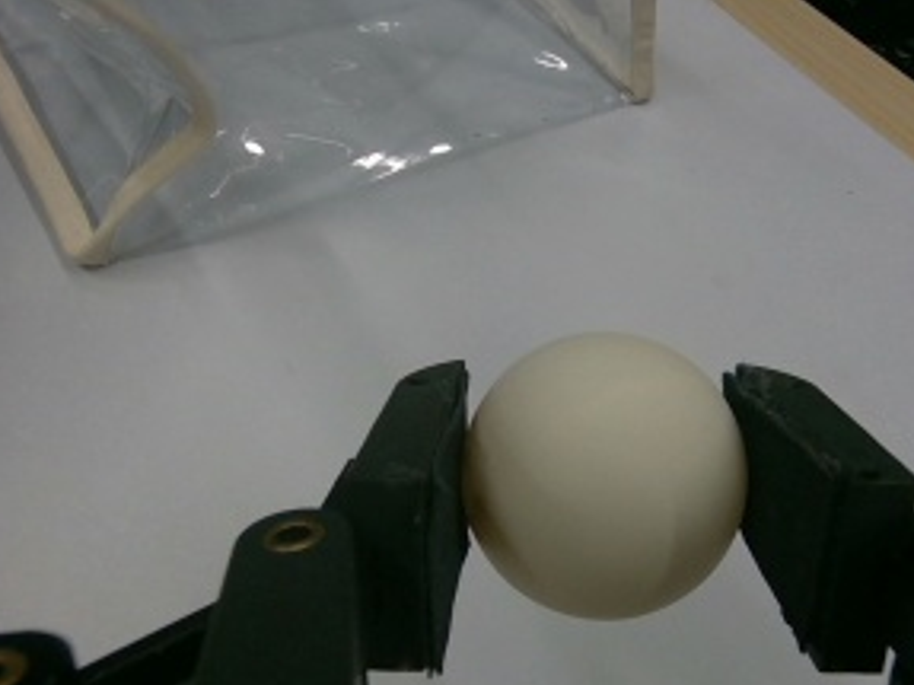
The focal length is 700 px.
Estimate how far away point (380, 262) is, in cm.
24.8
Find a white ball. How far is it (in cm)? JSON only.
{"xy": [603, 450], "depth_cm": 7.9}
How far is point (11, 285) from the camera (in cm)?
22.2
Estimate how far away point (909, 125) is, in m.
0.376
